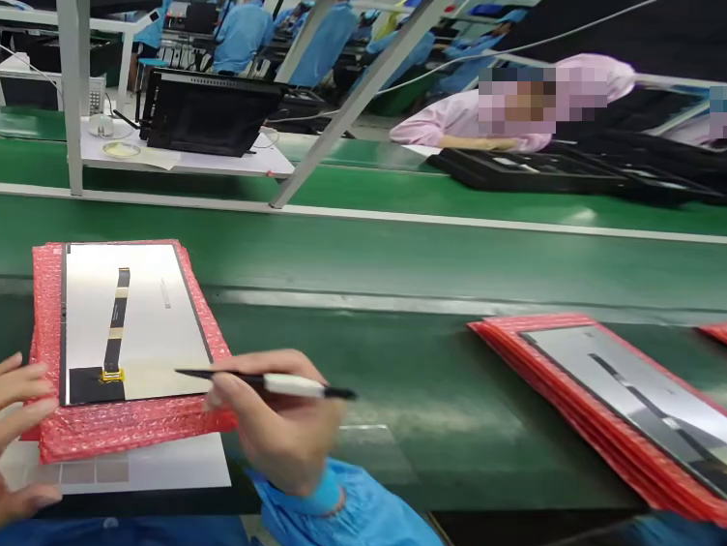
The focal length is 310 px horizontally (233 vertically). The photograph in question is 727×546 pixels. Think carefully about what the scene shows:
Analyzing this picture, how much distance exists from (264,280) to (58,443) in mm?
453

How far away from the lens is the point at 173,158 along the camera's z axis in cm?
57.6

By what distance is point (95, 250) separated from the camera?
0.294 meters

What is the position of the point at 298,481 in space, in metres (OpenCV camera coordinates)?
(-0.033, 0.182, 0.236)

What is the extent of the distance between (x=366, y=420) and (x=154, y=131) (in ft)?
2.388

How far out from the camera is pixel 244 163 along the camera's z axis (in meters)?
0.696

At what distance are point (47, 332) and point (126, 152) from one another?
0.534 m

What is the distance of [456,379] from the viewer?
25.92 inches

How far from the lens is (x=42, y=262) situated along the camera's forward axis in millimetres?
240

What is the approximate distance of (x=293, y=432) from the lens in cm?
21.9

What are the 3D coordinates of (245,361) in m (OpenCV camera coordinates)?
(-0.065, 0.085, 0.231)

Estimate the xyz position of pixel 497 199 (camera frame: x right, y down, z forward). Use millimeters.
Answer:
(405, -353, 1657)

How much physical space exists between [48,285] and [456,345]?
65.4cm

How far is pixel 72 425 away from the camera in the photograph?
183mm

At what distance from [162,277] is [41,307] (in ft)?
0.492

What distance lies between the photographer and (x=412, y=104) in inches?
200.70

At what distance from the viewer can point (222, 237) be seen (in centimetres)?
73.0
